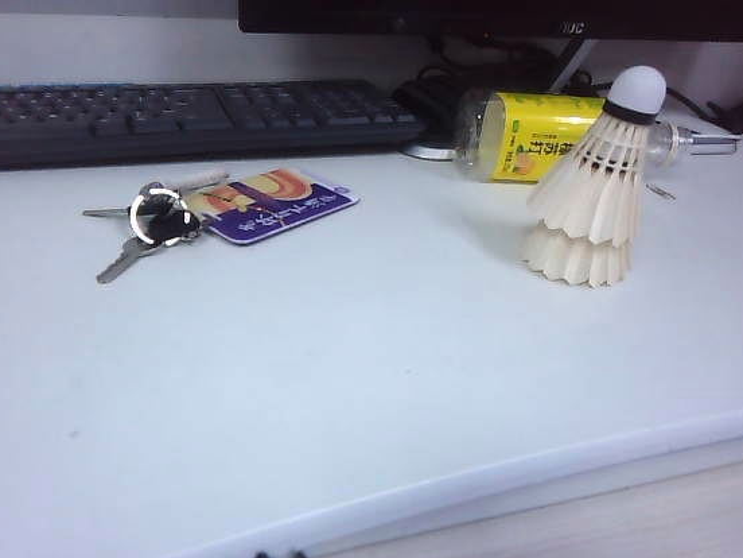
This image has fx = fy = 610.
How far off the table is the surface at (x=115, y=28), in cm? 5.9 cm
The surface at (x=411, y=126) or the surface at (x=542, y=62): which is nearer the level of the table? The surface at (x=411, y=126)
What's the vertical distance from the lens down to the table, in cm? 17.7 cm
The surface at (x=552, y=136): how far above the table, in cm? 4.0 cm
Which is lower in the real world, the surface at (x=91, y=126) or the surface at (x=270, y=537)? The surface at (x=270, y=537)
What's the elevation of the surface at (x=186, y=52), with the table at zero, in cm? 4.2 cm
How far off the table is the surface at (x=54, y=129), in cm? 2.4 cm
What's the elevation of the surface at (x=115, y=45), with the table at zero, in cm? 4.6 cm
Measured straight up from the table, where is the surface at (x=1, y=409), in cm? 0.0 cm
